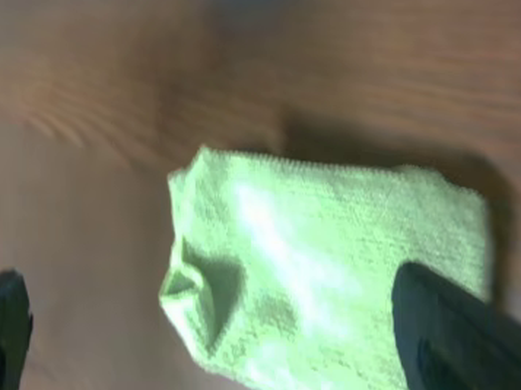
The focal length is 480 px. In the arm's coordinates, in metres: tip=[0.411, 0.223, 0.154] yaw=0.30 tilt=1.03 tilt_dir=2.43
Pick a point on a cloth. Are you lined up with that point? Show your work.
Cloth: at (299, 232)
Going straight down, the gripper lands at: (445, 311)
Error right in the image: about -0.044 m
Error up in the image: about 0.034 m
Image right, in the arm's axes = (cos(yaw), sin(yaw)) = (cos(0.30), sin(0.30)) = (0.955, 0.296)
Image up, in the arm's axes = (-sin(yaw), cos(yaw)) = (-0.296, 0.955)
Move = error right * image right + error up * image up = -0.044 * (0.955, 0.296) + 0.034 * (-0.296, 0.955) = (-0.052, 0.019) m
Goal = tip + move = (0.411, 0.223) + (-0.052, 0.019) = (0.359, 0.242) m
Length of the move = sqrt((-0.052)^2 + 0.019^2) = 0.055 m
Lined up (within 0.02 m)? 0.055 >= 0.02, so no
